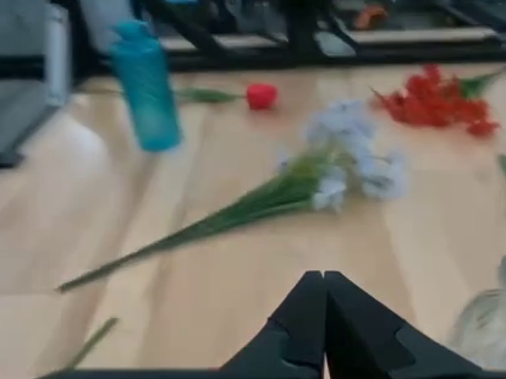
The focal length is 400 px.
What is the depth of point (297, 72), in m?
0.64
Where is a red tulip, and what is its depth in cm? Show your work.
Location: (263, 92)
Edge pixels: (246, 96), (276, 96)
Size in pixels = 276 - 246 = 30 px
Real size ≈ 4.1 cm
Distance from the camera = focal length · real size / size in pixels = 400 · 4.1 / 30 = 54.7 cm
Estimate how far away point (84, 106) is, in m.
0.57
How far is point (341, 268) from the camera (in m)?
0.32
